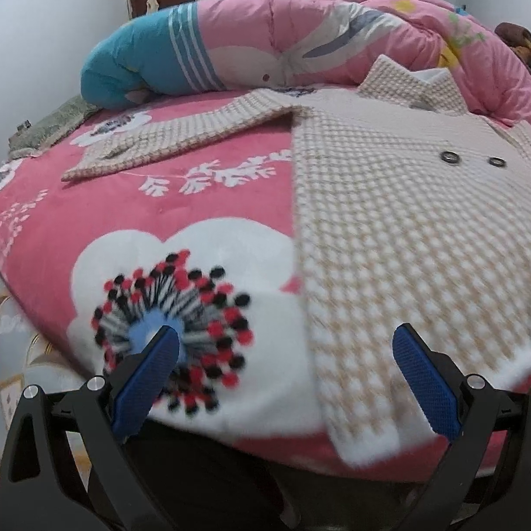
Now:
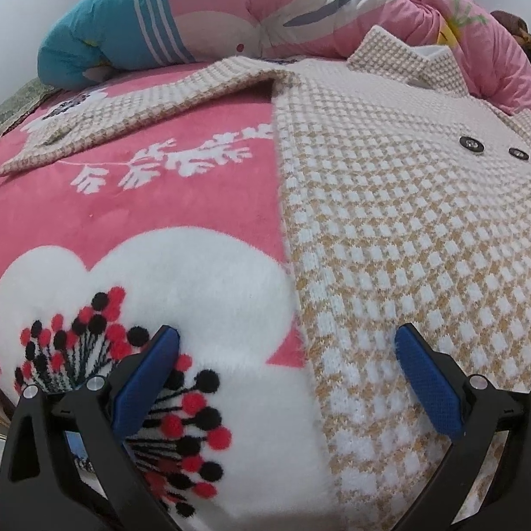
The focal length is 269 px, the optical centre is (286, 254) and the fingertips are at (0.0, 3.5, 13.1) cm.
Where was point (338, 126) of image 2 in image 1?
[338, 150]
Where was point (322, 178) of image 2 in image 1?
[322, 188]
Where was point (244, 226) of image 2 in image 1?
[271, 217]
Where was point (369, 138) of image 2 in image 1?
[361, 158]
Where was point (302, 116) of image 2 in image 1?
[312, 144]
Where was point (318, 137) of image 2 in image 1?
[322, 159]
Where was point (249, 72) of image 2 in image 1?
[273, 107]
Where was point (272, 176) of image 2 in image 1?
[290, 187]
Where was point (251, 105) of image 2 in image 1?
[276, 134]
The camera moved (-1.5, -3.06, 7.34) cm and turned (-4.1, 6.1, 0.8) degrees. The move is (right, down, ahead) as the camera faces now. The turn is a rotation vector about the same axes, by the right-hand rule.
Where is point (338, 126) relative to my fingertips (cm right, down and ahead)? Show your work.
In image 1: (338, 150)
Lens distortion: large, but it has little effect on this depth
Without the rotation = (338, 150) rotated by (4.1, -6.1, -0.8) degrees = (308, 128)
Shift in x = 308 − 338 = -30 px
Pixels from centre = 308 − 286 = 22 px
Depth = (focal length × move right − pixels from centre × move ahead) ÷ shift = (269 × (-1.5) − 22 × 7.34) ÷ (-30) = (-403.5 − 161.48) ÷ (-30) = -564.98 ÷ (-30) = 18.8 cm
Right of the camera ≈ 4.0 cm
Down from the camera ≈ -9.9 cm
From the fingertips = (right, down, depth) − fingertips = (4.0, -9.9, 18.8) − (0.0, 3.5, 13.1) = (4.0, -13.4, 5.7) cm
Between the fingers? no
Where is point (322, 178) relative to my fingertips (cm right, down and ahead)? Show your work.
In image 1: (322, 188)
Lens distortion: small
Without the rotation = (322, 188) rotated by (4.1, -6.1, -0.8) degrees = (293, 168)
Shift in x = 293 − 322 = -29 px
Pixels from centre = 293 − 286 = 7 px
Depth = (focal length × move right − pixels from centre × move ahead) ÷ shift = (269 × (-1.5) − 7 × 7.34) ÷ (-29) = (-403.5 − 51.38) ÷ (-29) = -454.88 ÷ (-29) = 15.7 cm
Right of the camera ≈ 2.2 cm
Down from the camera ≈ -4.6 cm
From the fingertips = (right, down, depth) − fingertips = (2.2, -4.6, 15.7) − (0.0, 3.5, 13.1) = (2.2, -8.1, 2.6) cm
Between the fingers? no
